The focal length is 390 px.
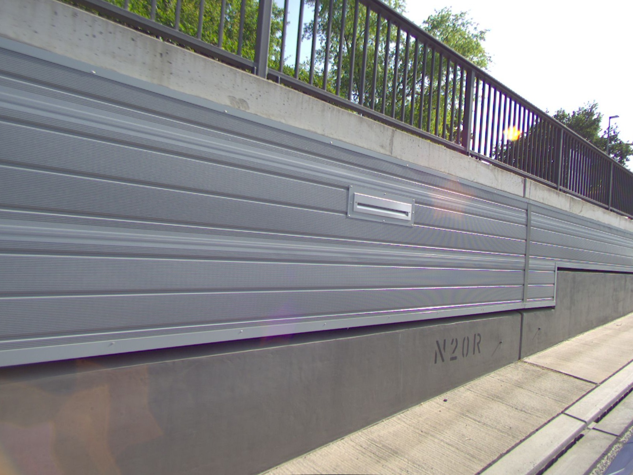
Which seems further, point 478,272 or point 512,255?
point 512,255

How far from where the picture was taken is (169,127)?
6.57 feet

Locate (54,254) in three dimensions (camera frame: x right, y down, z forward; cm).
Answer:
(-113, 7, 176)

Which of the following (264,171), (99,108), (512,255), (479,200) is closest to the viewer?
(99,108)

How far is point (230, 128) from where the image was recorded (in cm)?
221

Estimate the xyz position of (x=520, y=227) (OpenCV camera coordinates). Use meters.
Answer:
(2.31, -0.11, 4.34)

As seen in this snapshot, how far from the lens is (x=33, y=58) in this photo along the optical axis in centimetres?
167

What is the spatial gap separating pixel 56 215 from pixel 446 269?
2.91 m

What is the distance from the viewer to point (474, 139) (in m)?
3.99

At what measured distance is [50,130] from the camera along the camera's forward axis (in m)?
1.72

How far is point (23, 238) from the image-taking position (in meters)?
1.66

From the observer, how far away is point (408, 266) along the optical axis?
3165 mm

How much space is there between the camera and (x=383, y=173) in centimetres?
297

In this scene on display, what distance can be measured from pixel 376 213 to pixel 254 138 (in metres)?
1.10

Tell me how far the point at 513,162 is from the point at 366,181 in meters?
2.80

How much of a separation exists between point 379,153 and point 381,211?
42 centimetres

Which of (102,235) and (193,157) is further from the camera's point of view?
(193,157)

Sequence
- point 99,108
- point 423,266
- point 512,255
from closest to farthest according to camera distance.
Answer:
point 99,108
point 423,266
point 512,255

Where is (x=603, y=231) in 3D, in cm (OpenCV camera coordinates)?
(467, -10, 616)

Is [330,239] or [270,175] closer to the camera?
[270,175]

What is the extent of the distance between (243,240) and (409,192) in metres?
1.52

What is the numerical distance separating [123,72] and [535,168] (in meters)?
4.95

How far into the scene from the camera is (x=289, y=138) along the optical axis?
8.02ft
